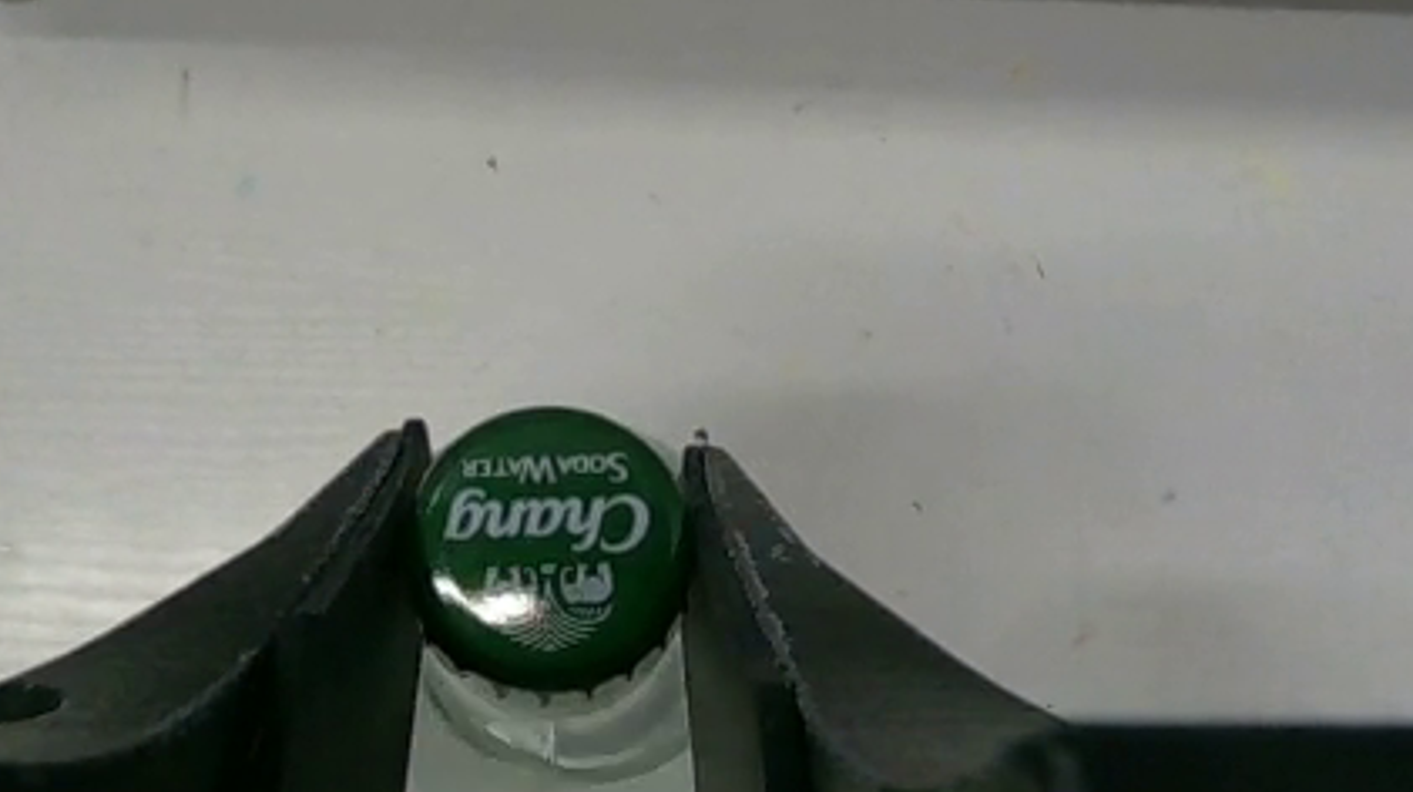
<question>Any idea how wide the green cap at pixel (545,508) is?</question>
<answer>2.0 centimeters</answer>
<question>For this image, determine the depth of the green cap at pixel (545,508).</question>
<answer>11.9 centimeters</answer>
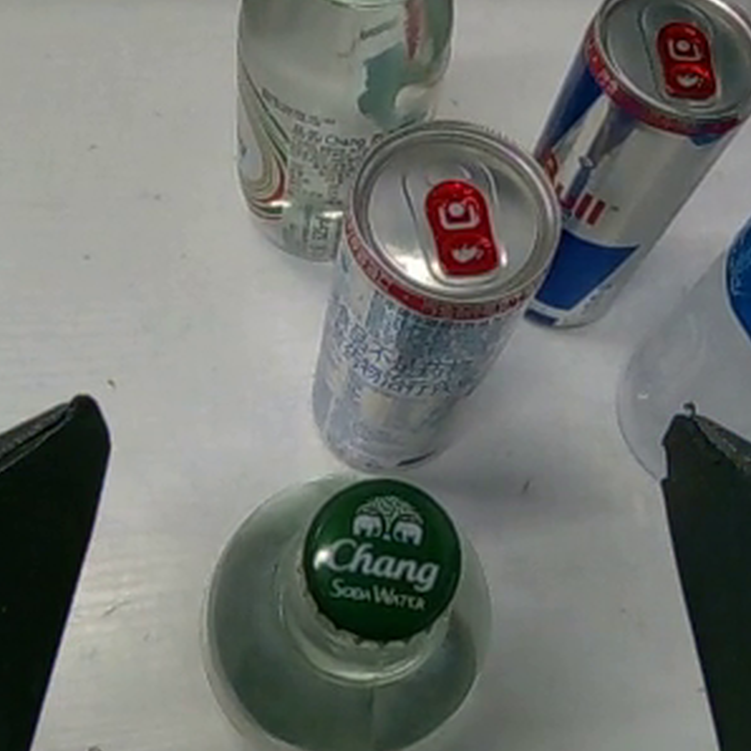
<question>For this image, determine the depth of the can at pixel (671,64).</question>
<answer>27.1 centimeters</answer>
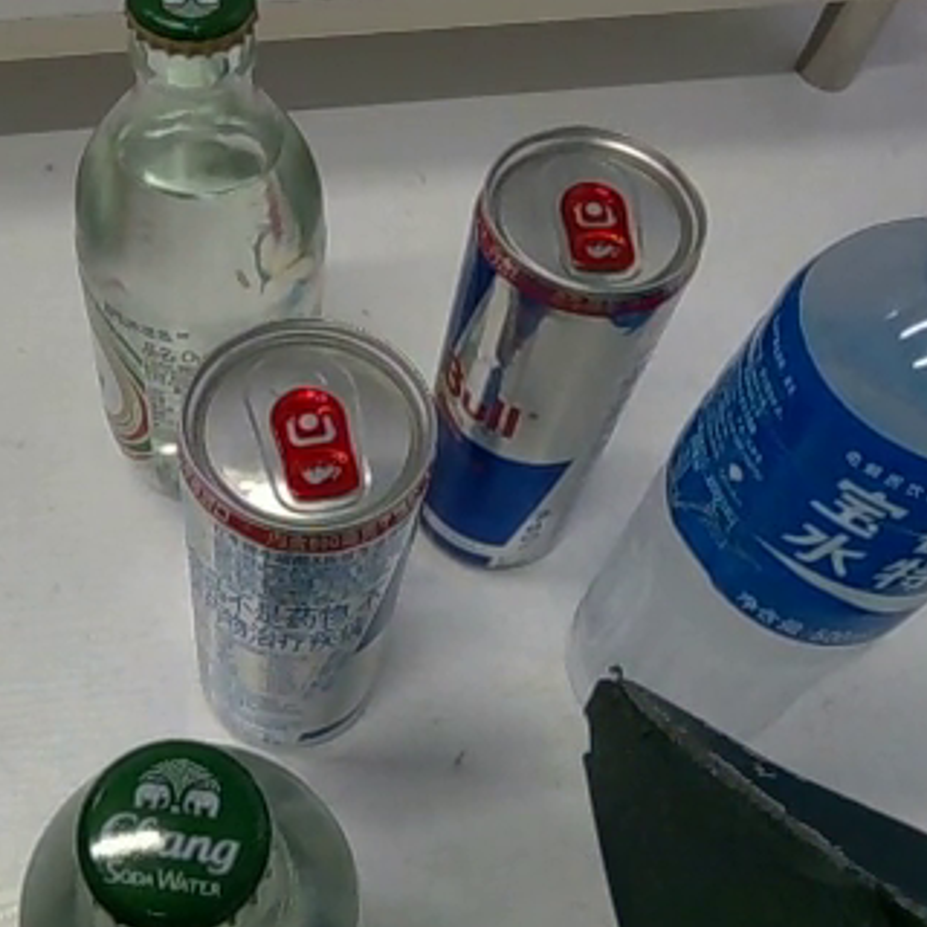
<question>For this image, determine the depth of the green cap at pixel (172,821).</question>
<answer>15.3 centimeters</answer>
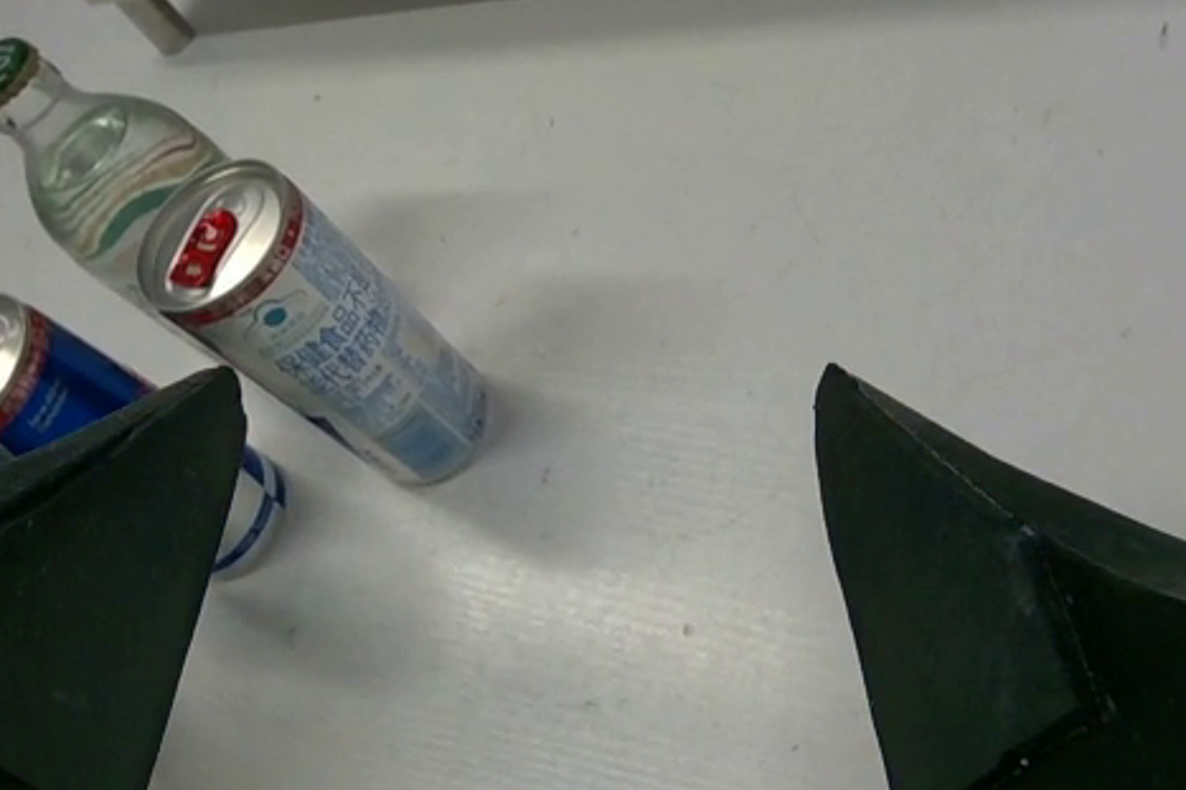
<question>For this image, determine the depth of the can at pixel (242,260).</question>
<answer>27.2 centimeters</answer>
